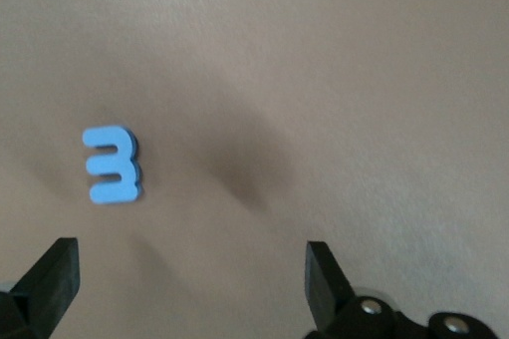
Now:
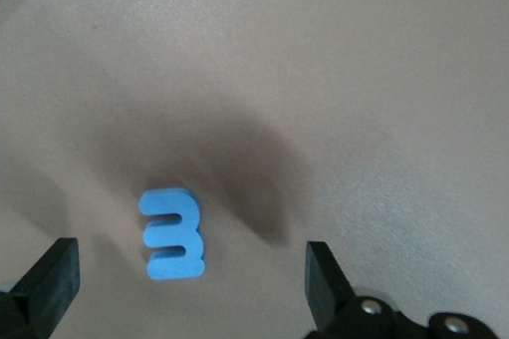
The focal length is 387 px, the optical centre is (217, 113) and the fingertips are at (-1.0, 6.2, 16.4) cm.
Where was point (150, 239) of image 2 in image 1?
[92, 167]
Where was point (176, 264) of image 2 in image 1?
[114, 190]
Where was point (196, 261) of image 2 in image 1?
[130, 187]
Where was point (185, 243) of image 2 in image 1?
[121, 171]
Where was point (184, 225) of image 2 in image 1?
[119, 155]
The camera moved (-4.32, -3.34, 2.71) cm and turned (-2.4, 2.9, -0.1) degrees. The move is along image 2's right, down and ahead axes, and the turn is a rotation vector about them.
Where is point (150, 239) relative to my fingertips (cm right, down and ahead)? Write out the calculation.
In image 1: (92, 167)
Lens distortion: small
Corrected for the turn = (92, 167) rotated by (2.4, -2.9, 0.1) degrees = (71, 151)
Disparity in y = 151 - 239 = -88 px
Pixels from centre = 151 - 113 = 38 px
Depth = (focal length * move down - pixels from centre * move ahead) / disparity = (387 * (-3.34) - 38 * 2.71) / (-88) = (-1292.58 - 102.98) / (-88) = -1395.56 / (-88) = 15.9 cm
Right of the camera = (x - centre x) * depth / focal length = (150 - 217) * 15.9 / 387 = -2.8 cm
Down from the camera = (y - centre y) * depth / focal length = (239 - 113) * 15.9 / 387 = 5.2 cm
From the fingertips = (right, down, depth) - fingertips = (-2.8, 5.2, 15.9) - (-1.0, 6.2, 16.4) = (-1.8, -1.0, -0.5) cm
Between the fingers? maybe
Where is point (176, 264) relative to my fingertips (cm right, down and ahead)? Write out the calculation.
In image 1: (114, 190)
Lens distortion: small
Corrected for the turn = (114, 190) rotated by (2.4, -2.9, 0.1) degrees = (93, 174)
Disparity in y = 174 - 264 = -90 px
Pixels from centre = 174 - 113 = 61 px
Depth = (focal length * move down - pixels from centre * move ahead) / disparity = (387 * (-3.34) - 61 * 2.71) / (-90) = (-1292.58 - 165.31) / (-90) = -1457.89 / (-90) = 16.2 cm
Right of the camera = (x - centre x) * depth / focal length = (176 - 217) * 16.2 / 387 = -1.7 cm
Down from the camera = (y - centre y) * depth / focal length = (264 - 113) * 16.2 / 387 = 6.3 cm
From the fingertips = (right, down, depth) - fingertips = (-1.7, 6.3, 16.2) - (-1.0, 6.2, 16.4) = (-0.7, 0.1, -0.2) cm
Between the fingers? yes
